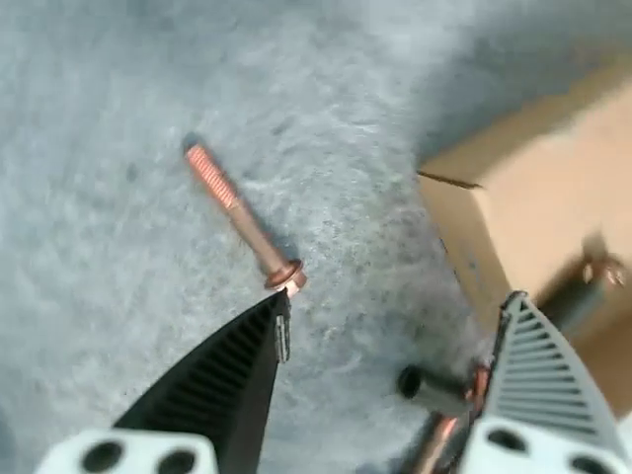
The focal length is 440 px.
need distance point (190, 401) to point (64, 32)
Give it in cm. Answer in JSON.

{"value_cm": 14.7}

Say how far point (353, 353) is from point (349, 138). Give it in cm. Answer in JSON.

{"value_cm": 10.6}

What distance separates point (349, 138) from the camera in cm? Answer in JSON.

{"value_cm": 19.8}

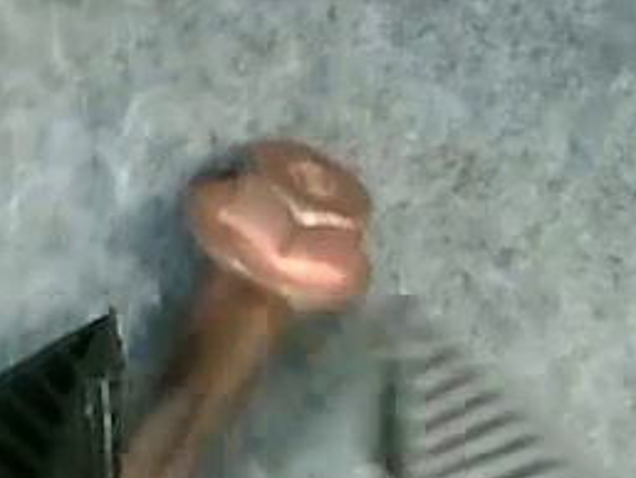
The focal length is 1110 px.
need distance point (530, 132) to point (360, 204)
Give it in cm. Answer in JSON.

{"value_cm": 2.1}

Say how far point (357, 407) is from point (610, 300). Give it in cm. Answer in JSON.

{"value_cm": 3.2}

What distance separates point (223, 11) from the camera in cm? Answer in JSON.

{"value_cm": 11.2}

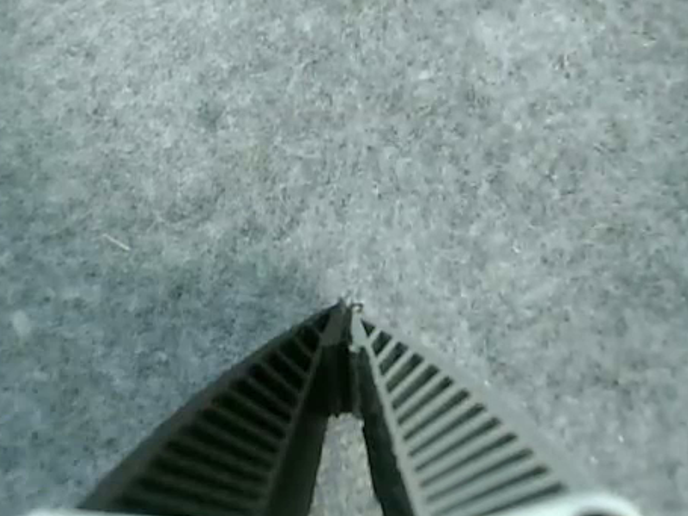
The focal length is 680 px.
need distance point (523, 173) to point (466, 283)
Give it in cm. Answer in JSON.

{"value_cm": 2.5}

Say how far point (360, 503) is from point (576, 428). Give it in cm. Answer in JSON.

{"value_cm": 4.4}

What distance separates point (360, 503) from the camera in cm? Answer in JSON.

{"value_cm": 13.5}

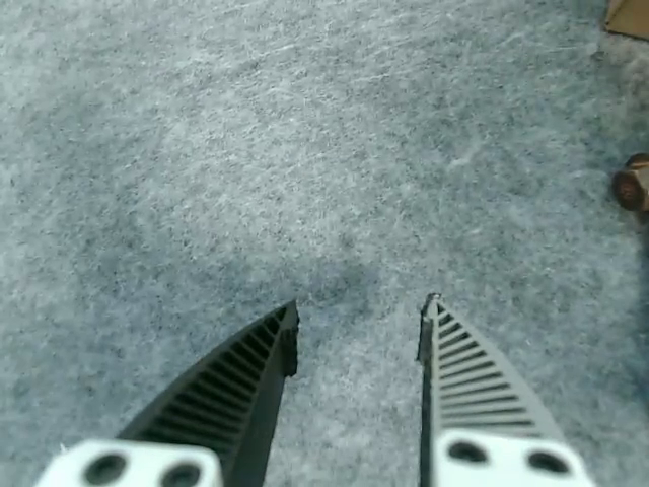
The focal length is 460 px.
need distance point (124, 318) to point (204, 101)
Give it in cm. Answer in JSON.

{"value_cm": 8.8}

Say how far point (47, 88) is from point (223, 427). Give it in cm. Answer in JSON.

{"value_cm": 17.8}

What distance separates point (152, 396) from the camera in cm? Answer in JSON.

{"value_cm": 15.9}

